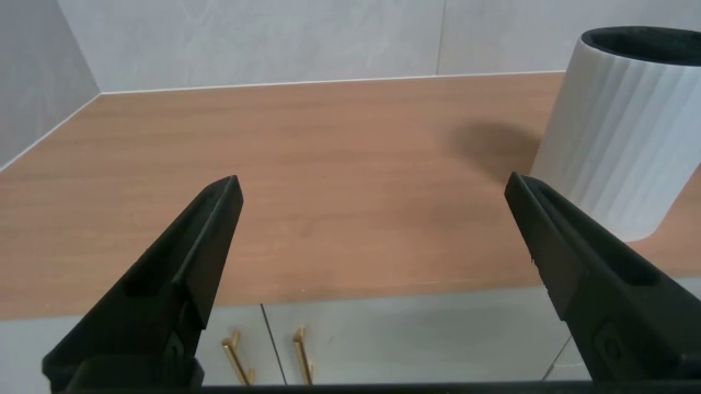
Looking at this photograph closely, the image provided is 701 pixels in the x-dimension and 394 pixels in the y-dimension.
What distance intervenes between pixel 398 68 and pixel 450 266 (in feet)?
1.922

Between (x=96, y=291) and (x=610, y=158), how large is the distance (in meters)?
0.541

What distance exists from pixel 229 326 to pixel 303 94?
537 millimetres

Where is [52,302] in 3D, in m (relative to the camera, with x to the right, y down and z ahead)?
(-0.299, 0.103, 0.356)

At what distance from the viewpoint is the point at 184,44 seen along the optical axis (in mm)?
753

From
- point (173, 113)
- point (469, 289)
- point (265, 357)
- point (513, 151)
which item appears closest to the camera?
point (469, 289)

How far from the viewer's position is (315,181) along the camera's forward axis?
51.2cm

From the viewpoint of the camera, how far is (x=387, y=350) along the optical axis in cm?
45.9

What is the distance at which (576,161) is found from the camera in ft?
1.269

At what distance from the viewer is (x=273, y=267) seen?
38.3 cm

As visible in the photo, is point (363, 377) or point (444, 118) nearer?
point (363, 377)

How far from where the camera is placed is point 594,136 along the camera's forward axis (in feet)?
1.187

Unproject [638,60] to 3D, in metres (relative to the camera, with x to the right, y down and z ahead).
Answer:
(0.253, -0.123, 0.312)

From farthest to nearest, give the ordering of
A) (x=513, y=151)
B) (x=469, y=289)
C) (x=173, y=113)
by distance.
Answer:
(x=173, y=113), (x=513, y=151), (x=469, y=289)

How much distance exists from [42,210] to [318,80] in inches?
22.59

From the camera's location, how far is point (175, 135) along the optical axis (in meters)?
0.633

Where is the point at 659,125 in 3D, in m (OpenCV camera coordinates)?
(0.284, -0.069, 0.326)

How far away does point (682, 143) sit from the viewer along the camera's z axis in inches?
13.07

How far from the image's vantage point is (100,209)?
46.8 cm

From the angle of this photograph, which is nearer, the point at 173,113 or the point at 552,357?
the point at 552,357

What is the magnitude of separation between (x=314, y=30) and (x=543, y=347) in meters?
0.716

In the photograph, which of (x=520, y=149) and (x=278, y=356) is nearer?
(x=278, y=356)

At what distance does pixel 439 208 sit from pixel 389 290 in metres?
0.147
